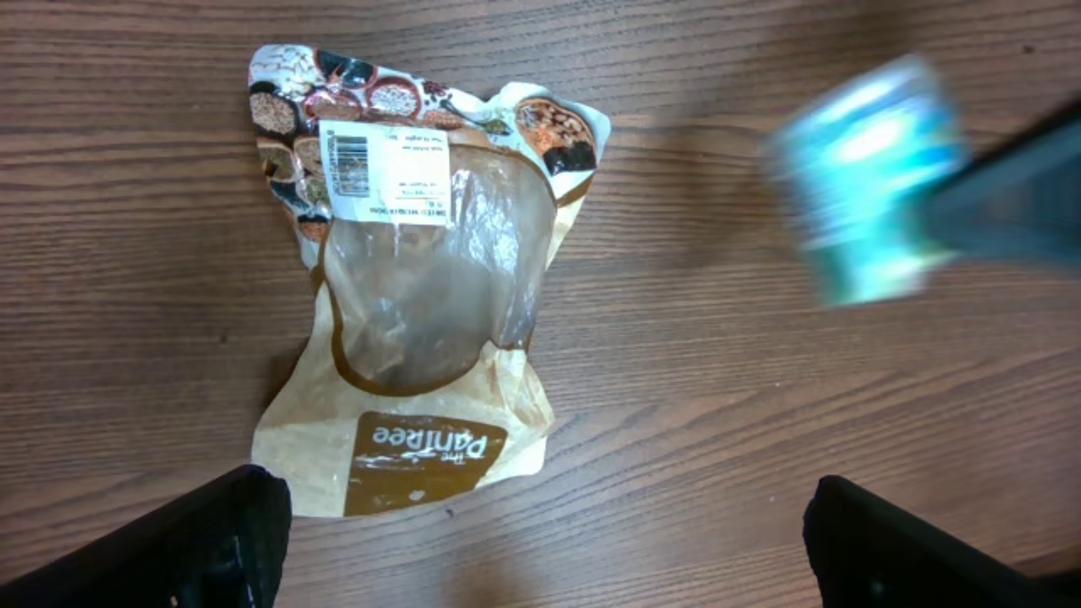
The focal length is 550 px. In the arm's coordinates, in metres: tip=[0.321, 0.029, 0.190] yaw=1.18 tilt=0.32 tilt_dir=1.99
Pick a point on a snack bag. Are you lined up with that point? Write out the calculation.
Snack bag: at (429, 178)
Going straight down, the gripper lands at: (463, 303)
Error right in the image: about -0.014 m
Error up in the image: about 0.055 m
Image right, in the arm's axes = (cos(yaw), sin(yaw)) = (cos(1.18), sin(1.18)) = (0.381, 0.925)
Image up, in the arm's axes = (-sin(yaw), cos(yaw)) = (-0.925, 0.381)
Move = error right * image right + error up * image up = -0.014 * (0.381, 0.925) + 0.055 * (-0.925, 0.381) = (-0.056, 0.008) m
Goal = tip + move = (0.321, 0.029) + (-0.056, 0.008) = (0.265, 0.037) m
Length of the move = sqrt((-0.056)^2 + 0.008^2) = 0.057 m
Lined up (within 0.02 m)? 0.057 >= 0.02, so no
